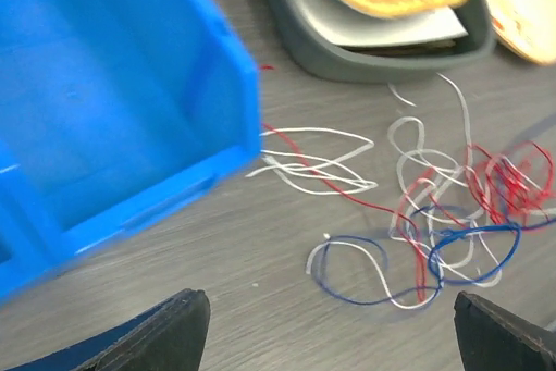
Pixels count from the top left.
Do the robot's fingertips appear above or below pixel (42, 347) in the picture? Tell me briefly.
The robot's fingertips appear above pixel (42, 347) in the picture.
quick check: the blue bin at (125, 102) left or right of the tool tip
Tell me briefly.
Left for the blue bin.
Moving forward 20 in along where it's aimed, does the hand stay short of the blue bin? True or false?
False
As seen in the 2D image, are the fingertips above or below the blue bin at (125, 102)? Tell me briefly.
The fingertips appear below the blue bin at (125, 102) in the 2D image.
